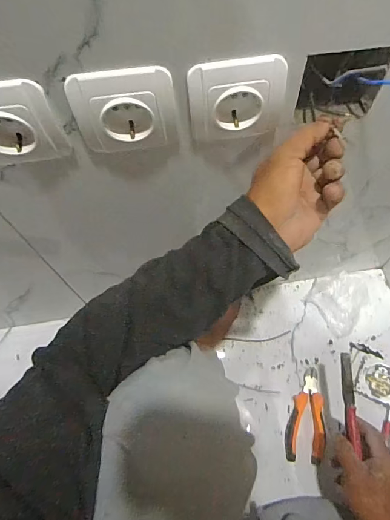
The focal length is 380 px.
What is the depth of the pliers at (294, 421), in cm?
65.3
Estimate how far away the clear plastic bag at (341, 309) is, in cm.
72.8
